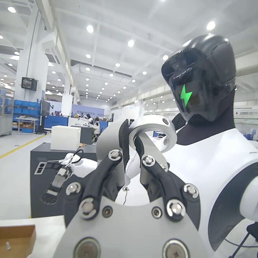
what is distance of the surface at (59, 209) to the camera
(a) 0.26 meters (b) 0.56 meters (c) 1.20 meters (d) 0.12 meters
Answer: (c) 1.20 meters
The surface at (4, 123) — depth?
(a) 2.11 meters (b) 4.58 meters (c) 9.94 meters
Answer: (b) 4.58 meters
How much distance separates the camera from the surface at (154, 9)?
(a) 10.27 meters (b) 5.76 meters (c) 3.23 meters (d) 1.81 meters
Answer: (c) 3.23 meters
